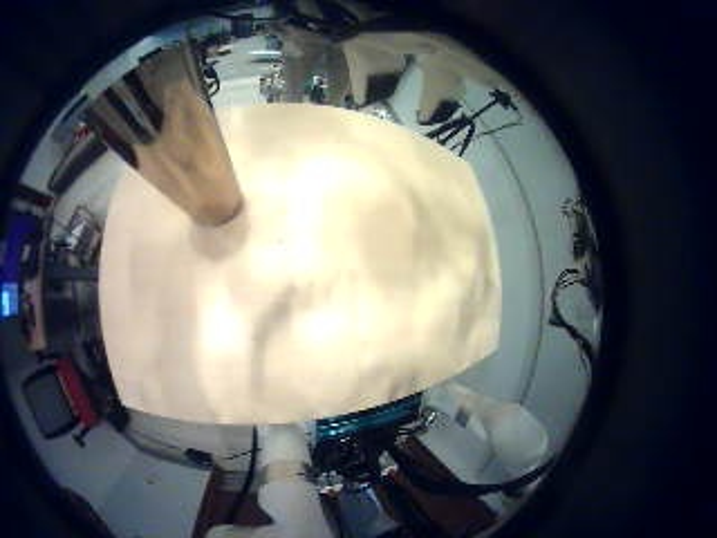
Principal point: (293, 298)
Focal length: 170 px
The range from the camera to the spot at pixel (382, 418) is 0.394 m.
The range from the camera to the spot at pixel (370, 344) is 0.315 m.
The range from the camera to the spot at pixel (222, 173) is 0.162 m.
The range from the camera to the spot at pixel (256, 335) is 0.291 m.
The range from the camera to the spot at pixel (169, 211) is 0.266 m.
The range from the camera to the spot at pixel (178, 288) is 0.273 m.
